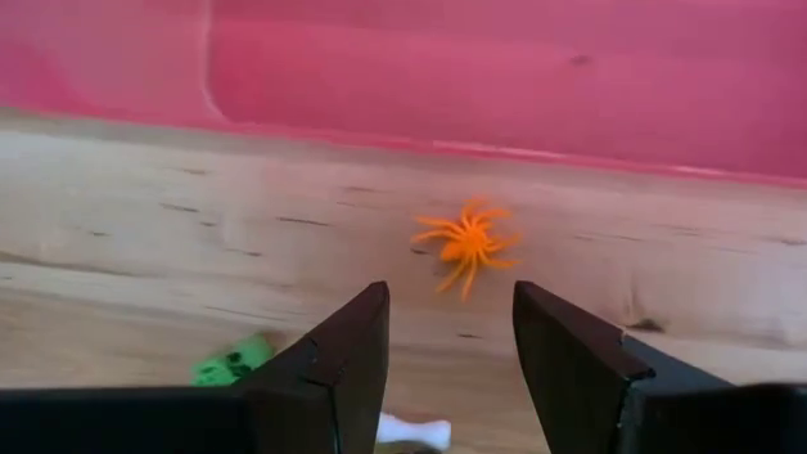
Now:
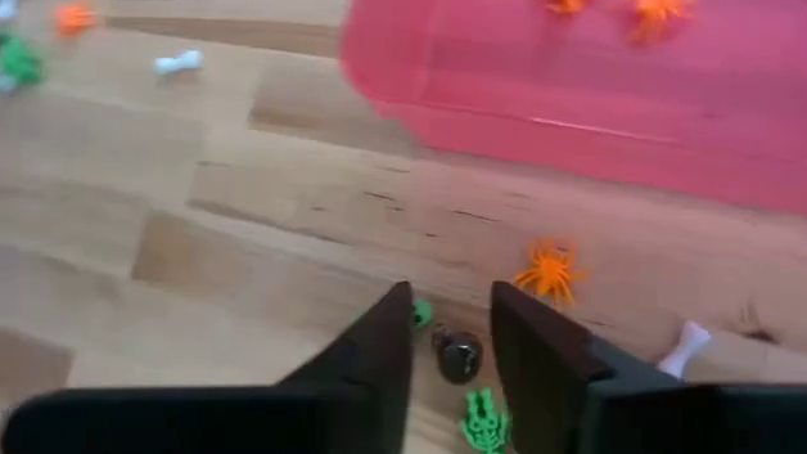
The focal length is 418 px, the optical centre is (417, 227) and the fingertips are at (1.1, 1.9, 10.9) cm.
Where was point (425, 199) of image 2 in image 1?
[242, 207]
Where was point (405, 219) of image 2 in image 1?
[219, 235]
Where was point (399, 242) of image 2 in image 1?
[215, 267]
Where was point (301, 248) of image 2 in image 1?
[84, 290]
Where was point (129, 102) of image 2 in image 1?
out of view
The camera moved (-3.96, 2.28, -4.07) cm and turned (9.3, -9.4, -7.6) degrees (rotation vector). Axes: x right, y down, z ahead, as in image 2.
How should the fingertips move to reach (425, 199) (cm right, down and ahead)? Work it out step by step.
Same point in image 1: (242, 207)
Lens distortion: small
Corrected for the turn = (242, 207) rotated by (-9.3, 9.4, 7.6) degrees = (317, 257)
Parallax in x = 317 - 425 = -108 px
Pixels from centre = 317 - 417 = -100 px
Depth = (focal length · move right - pixels from centre · move ahead) / parallax = (418 · (-3.96) - (-100) · (-4.07)) / (-108) = (-1655.28 - 407) / (-108) = -2062.28 / (-108) = 19.1 cm
Right of the camera = (x - centre x) · depth / focal length = (425 - 417) · 19.1 / 418 = 0.4 cm
Down from the camera = (y - centre y) · depth / focal length = (199 - 227) · 19.1 / 418 = -1.3 cm
From the fingertips = (right, down, depth) - fingertips = (0.4, -1.3, 19.1) - (1.1, 1.9, 10.9) = (-0.7, -3.2, 8.2) cm
Is that point where the fingertips would close? no
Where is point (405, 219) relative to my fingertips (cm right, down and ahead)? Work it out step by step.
Same point in image 1: (219, 235)
Lens distortion: small
Corrected for the turn = (219, 235) rotated by (-9.3, 9.4, 7.6) degrees = (292, 280)
Parallax in x = 292 - 405 = -113 px
Pixels from centre = 292 - 417 = -125 px
Depth = (focal length · move right - pixels from centre · move ahead) / parallax = (418 · (-3.96) - (-125) · (-4.07)) / (-113) = (-1655.28 - 508.75) / (-113) = -2164.03 / (-113) = 19.2 cm
Right of the camera = (x - centre x) · depth / focal length = (405 - 417) · 19.2 / 418 = -0.6 cm
Down from the camera = (y - centre y) · depth / focal length = (219 - 227) · 19.2 / 418 = -0.4 cm
From the fingertips = (right, down, depth) - fingertips = (-0.6, -0.4, 19.2) - (1.1, 1.9, 10.9) = (-1.7, -2.3, 8.3) cm
Is that point where the fingertips would close? no
